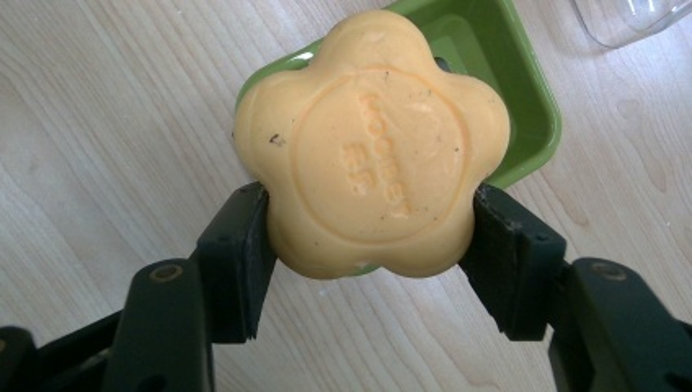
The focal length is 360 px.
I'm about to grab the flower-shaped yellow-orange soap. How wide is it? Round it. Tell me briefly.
About 2 inches.
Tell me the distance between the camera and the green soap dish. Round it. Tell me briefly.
Looks like 6 inches.
